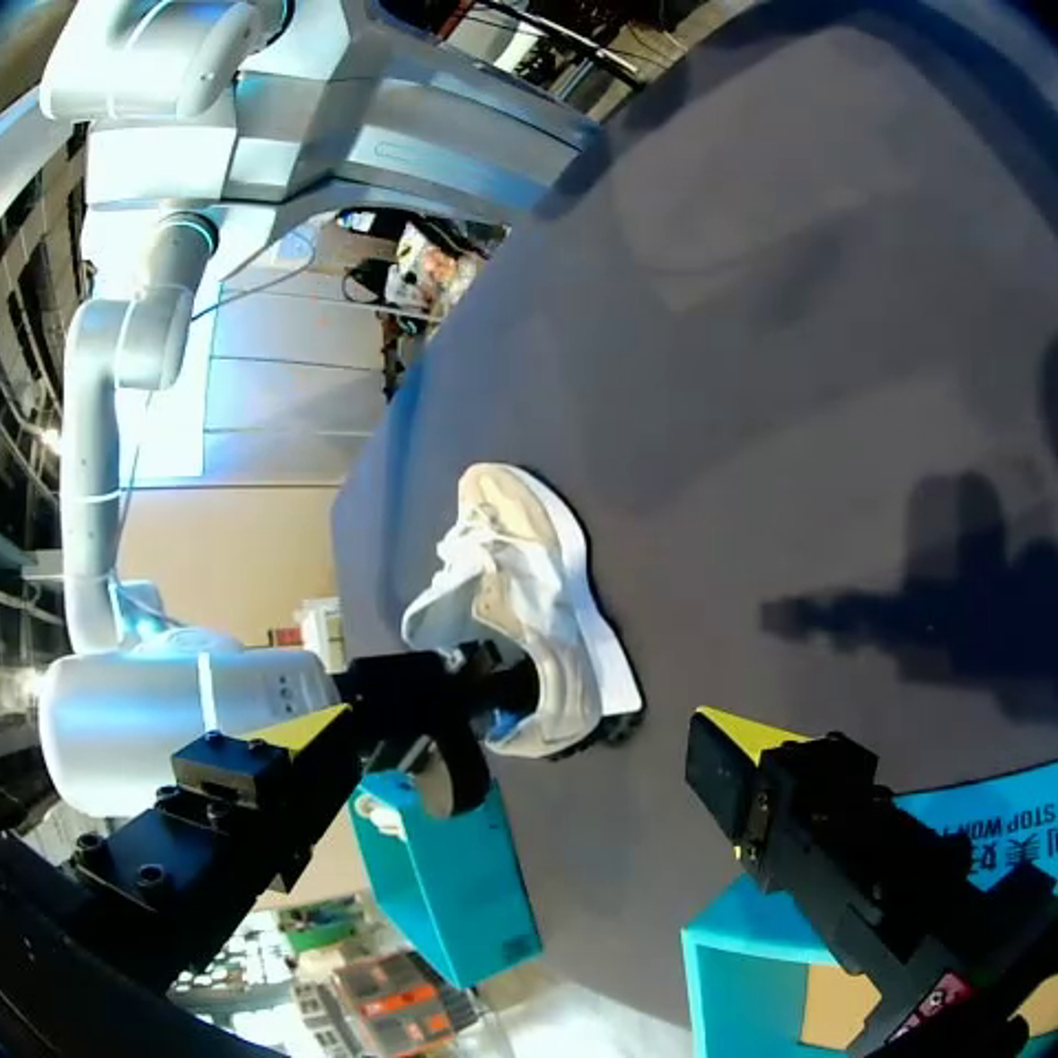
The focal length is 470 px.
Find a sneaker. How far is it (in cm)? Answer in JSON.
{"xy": [512, 585], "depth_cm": 34.7}
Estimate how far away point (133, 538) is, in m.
1.67
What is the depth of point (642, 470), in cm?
36.0
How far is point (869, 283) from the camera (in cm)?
19.5
